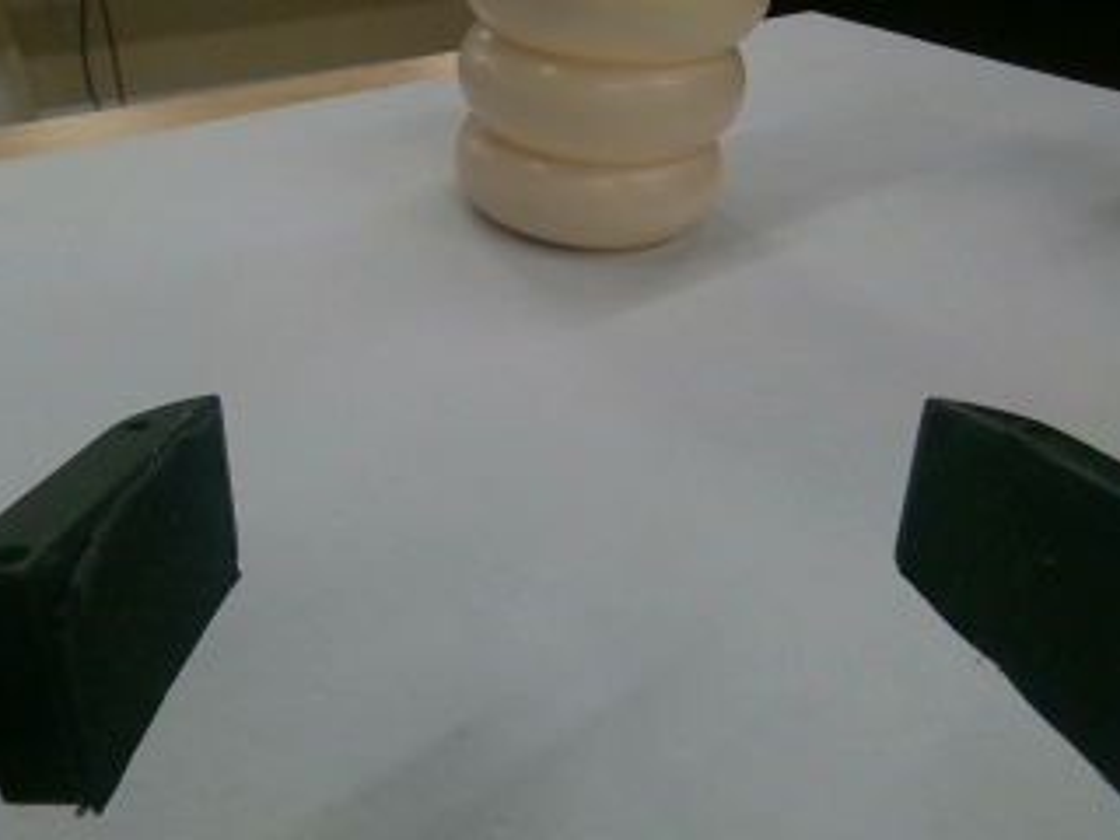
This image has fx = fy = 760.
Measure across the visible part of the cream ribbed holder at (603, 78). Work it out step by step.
Physical size ≈ 9.6 cm
Opposite edges: (463, 124), (729, 124)
Apparent size = 729 - 463 = 266 px
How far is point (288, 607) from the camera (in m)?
0.160
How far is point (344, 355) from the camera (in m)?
0.227
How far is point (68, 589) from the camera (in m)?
0.061
